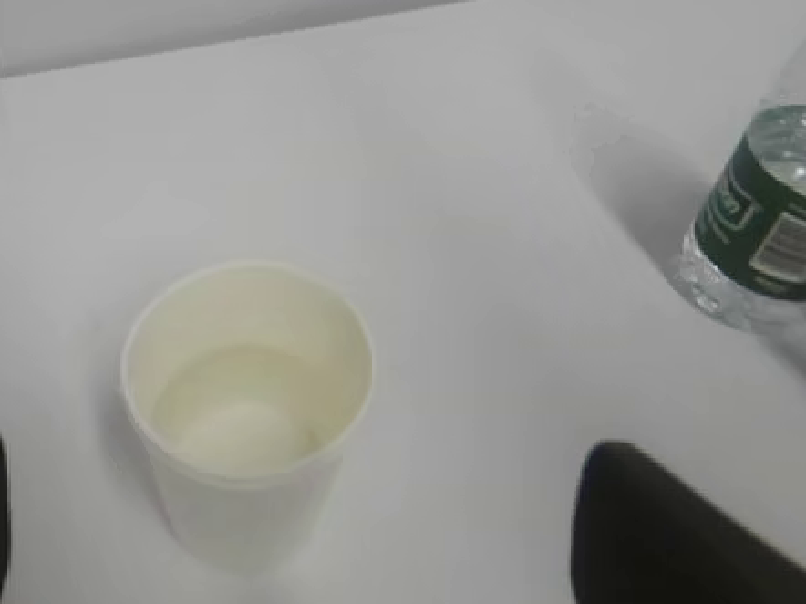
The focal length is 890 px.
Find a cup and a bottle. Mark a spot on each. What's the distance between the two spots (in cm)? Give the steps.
Cup: pixel (245, 360), depth ≈ 31.2 cm
Bottle: pixel (777, 236), depth ≈ 32.3 cm
Offset across the image ≈ 19.5 cm
Depth offset = 32.3 − 31.2 = 1.1 cm
Distance = √(offset across the image² + depth offset²) = √(19.5² + 1.1²) = 19.5 cm
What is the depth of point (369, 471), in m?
0.312
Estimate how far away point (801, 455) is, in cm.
32.1
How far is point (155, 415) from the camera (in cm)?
28.5
